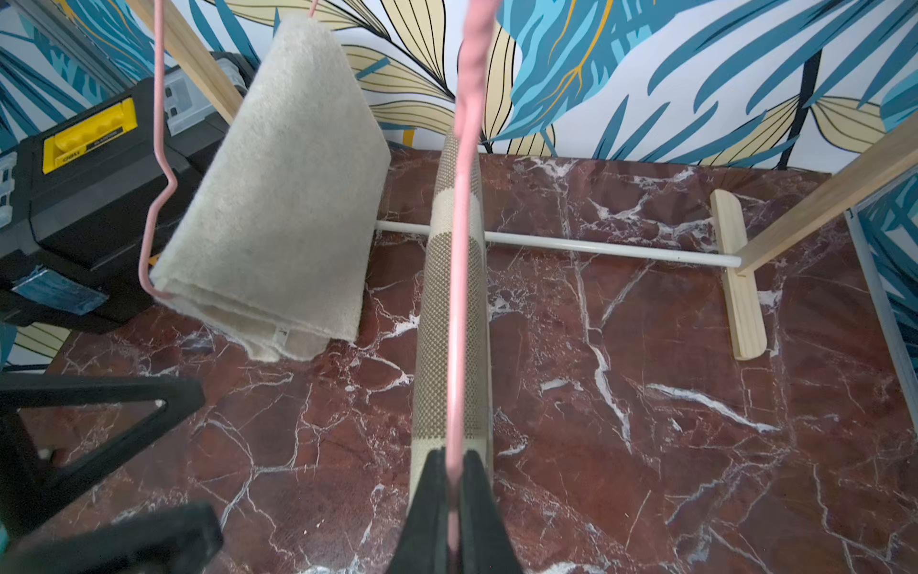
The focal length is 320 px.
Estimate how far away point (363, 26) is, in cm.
43.5
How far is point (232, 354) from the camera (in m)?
0.464
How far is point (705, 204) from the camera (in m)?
0.464
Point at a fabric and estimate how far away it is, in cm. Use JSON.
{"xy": [263, 261], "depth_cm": 27.8}
